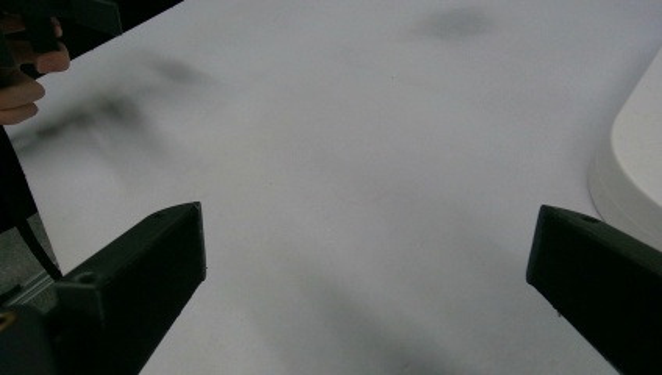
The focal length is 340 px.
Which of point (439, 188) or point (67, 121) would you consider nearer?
point (439, 188)

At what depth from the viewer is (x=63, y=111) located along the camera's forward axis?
367 millimetres

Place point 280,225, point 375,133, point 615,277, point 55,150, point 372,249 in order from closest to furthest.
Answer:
point 615,277 < point 372,249 < point 280,225 < point 375,133 < point 55,150

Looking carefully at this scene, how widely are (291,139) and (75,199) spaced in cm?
17.8

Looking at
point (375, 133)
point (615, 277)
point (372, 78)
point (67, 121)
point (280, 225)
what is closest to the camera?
point (615, 277)

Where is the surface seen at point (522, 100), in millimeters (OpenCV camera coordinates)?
(118, -53, 208)

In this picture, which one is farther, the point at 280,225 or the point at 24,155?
the point at 24,155

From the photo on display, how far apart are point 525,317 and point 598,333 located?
0.07 metres

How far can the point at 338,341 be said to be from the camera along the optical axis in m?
0.15

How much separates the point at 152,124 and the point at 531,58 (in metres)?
0.31

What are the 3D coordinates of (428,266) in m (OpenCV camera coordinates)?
(0.046, 0.037, 0.160)

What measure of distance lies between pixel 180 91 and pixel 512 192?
301mm

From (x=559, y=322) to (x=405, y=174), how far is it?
3.94 inches

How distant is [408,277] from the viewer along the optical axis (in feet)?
0.52

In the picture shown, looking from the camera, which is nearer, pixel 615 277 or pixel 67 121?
pixel 615 277

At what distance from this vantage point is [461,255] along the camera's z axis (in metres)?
0.16

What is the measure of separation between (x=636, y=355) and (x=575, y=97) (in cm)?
17.9

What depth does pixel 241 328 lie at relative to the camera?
165mm

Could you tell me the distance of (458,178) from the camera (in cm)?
18.5

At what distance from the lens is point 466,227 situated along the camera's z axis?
0.17 m

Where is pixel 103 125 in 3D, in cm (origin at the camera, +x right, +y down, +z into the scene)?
(-22.0, -5.9, 32.7)

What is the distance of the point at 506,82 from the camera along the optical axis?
8.68 inches

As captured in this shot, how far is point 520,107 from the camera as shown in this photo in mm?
204
